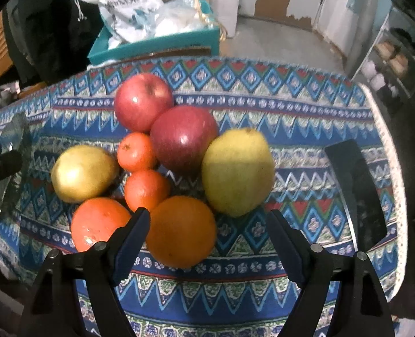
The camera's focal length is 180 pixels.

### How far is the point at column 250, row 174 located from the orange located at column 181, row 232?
2.8 inches

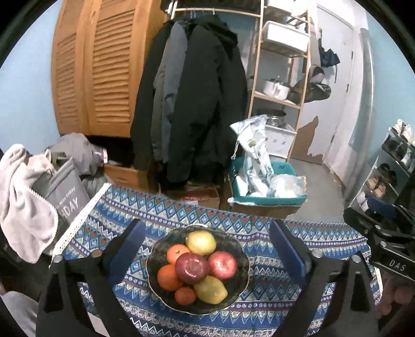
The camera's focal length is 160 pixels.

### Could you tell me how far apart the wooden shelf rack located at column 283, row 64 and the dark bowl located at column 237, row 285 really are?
46.9 inches

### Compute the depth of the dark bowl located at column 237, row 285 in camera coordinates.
11.4 inches

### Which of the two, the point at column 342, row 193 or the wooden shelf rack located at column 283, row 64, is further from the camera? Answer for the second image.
the point at column 342, row 193

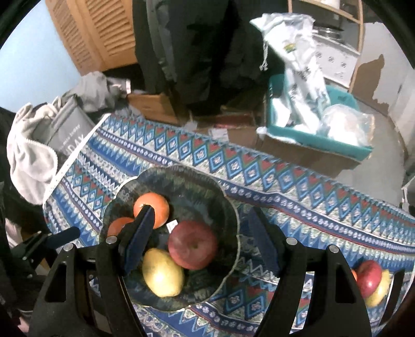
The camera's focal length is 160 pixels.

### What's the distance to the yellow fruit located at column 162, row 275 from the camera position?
6.9 inches

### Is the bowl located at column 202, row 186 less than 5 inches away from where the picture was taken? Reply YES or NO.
NO

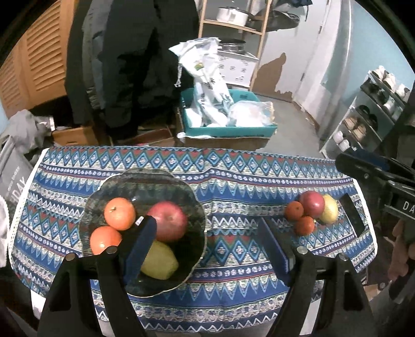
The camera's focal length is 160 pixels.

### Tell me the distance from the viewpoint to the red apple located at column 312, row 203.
11.9 inches

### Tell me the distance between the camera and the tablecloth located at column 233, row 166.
14.8 inches

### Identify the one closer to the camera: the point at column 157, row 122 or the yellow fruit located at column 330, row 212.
the yellow fruit located at column 330, row 212

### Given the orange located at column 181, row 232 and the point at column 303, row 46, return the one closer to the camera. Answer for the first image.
the orange located at column 181, row 232

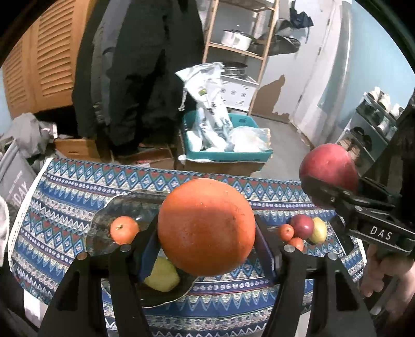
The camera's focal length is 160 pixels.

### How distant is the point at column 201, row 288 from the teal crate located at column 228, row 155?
17.0 inches

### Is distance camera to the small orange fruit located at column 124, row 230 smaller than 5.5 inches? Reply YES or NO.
NO

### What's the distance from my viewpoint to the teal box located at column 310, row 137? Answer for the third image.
12.7 inches

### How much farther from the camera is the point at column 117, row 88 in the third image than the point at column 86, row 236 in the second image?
13.8 inches

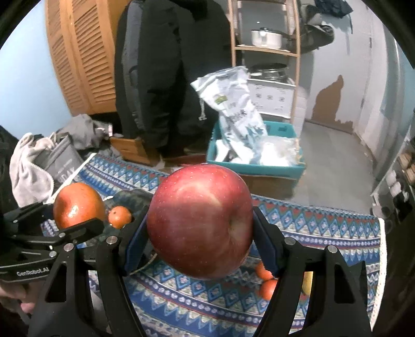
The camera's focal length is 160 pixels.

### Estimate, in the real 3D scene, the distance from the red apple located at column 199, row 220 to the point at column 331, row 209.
16.9 inches

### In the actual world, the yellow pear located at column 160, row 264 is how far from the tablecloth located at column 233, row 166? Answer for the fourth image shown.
10.5 inches

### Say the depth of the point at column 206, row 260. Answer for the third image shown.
7.4 inches

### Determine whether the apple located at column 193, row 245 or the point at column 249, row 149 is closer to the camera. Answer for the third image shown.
the apple located at column 193, row 245

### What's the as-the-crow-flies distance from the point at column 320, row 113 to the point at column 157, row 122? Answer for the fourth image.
64.3 inches

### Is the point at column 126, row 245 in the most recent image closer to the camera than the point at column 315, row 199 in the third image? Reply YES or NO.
YES

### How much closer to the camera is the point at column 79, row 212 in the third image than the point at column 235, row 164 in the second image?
18.0 inches

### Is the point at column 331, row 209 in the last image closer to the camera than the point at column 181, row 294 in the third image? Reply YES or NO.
NO

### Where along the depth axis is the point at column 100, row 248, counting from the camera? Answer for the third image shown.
2.4 inches

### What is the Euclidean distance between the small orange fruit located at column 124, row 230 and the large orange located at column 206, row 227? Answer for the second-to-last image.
10.0 inches

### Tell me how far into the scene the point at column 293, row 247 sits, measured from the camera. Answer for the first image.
2.9 inches

